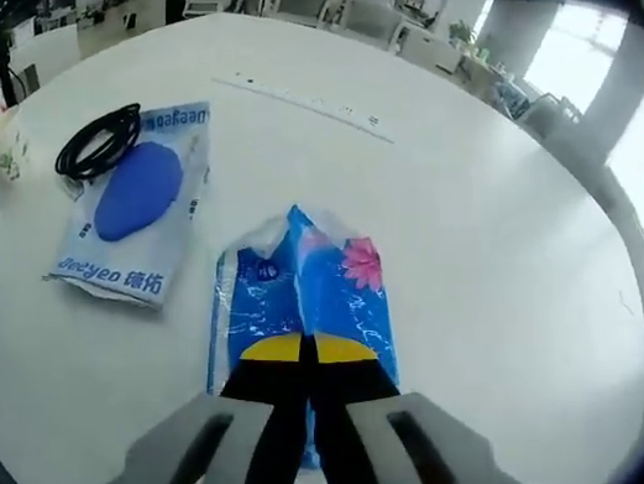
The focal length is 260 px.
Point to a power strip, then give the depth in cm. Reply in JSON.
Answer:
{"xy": [304, 103], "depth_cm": 32.8}

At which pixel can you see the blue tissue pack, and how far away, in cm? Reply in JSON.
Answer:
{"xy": [302, 289], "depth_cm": 12.3}

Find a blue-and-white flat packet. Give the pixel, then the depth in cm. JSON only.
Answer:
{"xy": [137, 203], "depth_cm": 16.9}

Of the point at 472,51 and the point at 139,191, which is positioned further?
the point at 472,51

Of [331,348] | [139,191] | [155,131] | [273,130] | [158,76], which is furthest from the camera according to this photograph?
[158,76]

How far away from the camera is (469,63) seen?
2.050 meters

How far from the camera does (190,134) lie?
0.220m

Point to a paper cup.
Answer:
(4, 144)

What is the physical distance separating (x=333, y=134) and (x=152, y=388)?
311 mm

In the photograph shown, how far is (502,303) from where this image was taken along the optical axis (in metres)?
0.222

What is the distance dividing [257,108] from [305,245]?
24.5cm

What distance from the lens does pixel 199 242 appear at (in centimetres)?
18.2

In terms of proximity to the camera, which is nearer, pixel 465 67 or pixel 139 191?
pixel 139 191

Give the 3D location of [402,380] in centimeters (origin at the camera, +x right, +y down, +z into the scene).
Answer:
(5.8, 10.0, 16.2)

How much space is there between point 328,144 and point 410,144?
133 mm

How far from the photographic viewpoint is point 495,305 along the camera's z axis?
0.719ft

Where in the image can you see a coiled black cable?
(97, 144)

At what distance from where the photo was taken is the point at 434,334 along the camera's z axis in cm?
18.8

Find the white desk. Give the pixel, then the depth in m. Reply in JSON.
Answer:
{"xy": [502, 251], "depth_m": 0.266}

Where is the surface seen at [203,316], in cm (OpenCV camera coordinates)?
(-7.7, 5.0, 15.5)

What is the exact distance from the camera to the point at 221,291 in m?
0.157

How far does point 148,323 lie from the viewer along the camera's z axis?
140 mm

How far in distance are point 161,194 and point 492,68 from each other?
10.570ft
